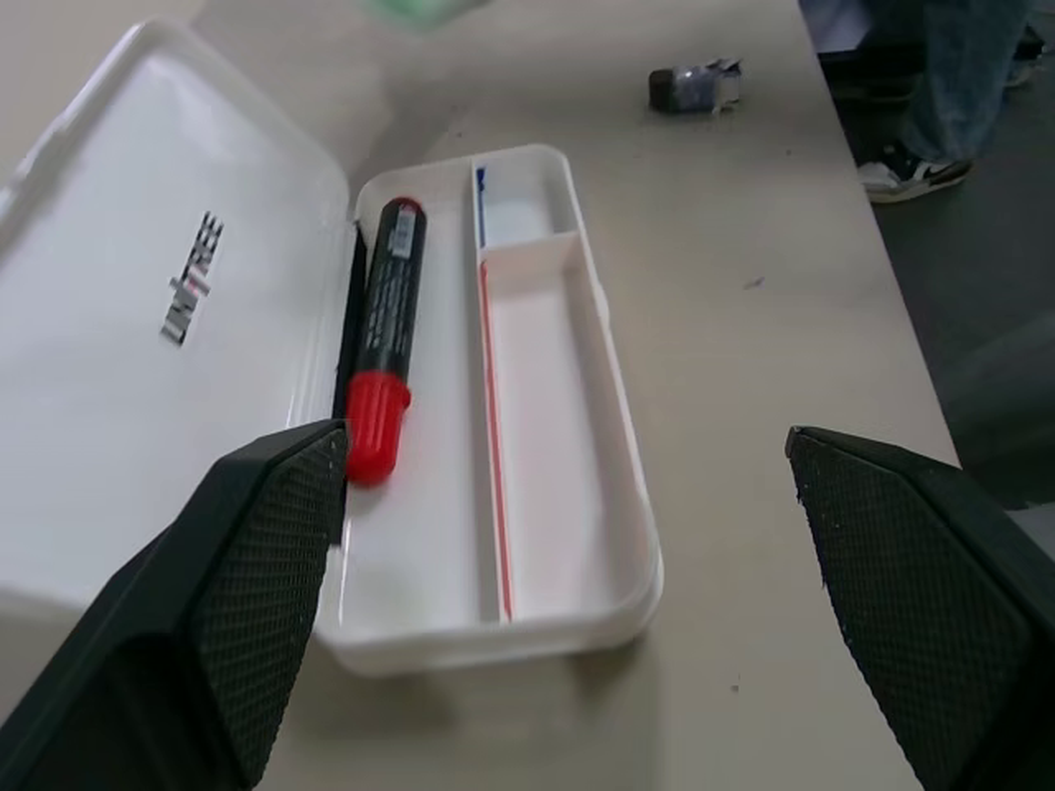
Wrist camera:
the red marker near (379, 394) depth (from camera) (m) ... 0.196
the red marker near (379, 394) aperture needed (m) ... 0.016
